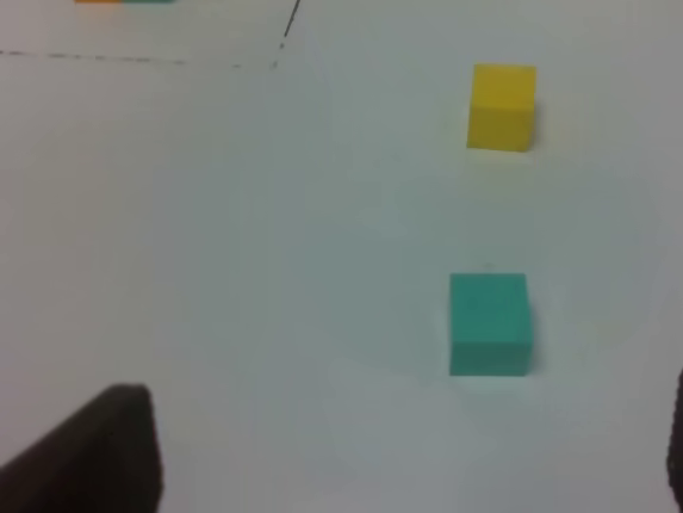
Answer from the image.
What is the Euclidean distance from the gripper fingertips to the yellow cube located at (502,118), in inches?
13.6 inches
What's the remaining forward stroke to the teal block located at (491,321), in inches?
8.2 inches
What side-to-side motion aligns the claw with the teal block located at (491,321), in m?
right by 0.056 metres
